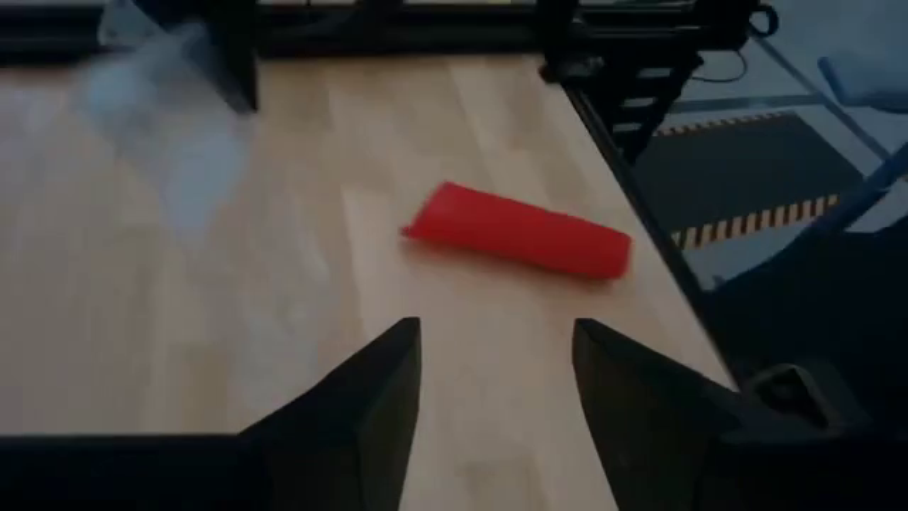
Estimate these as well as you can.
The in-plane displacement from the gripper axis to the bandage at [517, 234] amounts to 3.2 cm to the right and 4.2 cm down.
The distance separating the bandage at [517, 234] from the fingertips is 22.9 cm.
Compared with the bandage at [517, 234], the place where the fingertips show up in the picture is lower.
